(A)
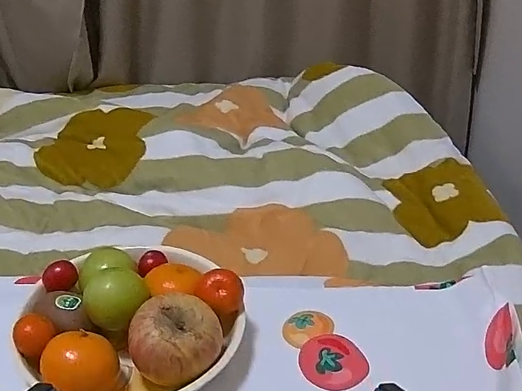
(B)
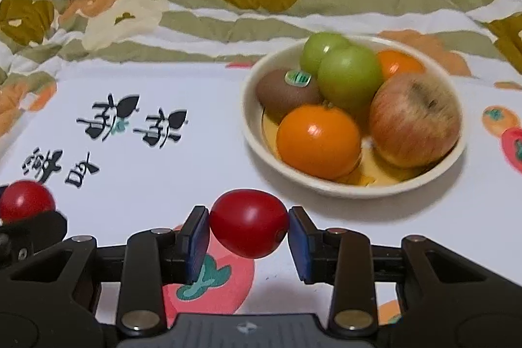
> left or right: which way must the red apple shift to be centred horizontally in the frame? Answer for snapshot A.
right
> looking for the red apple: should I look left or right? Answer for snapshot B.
right
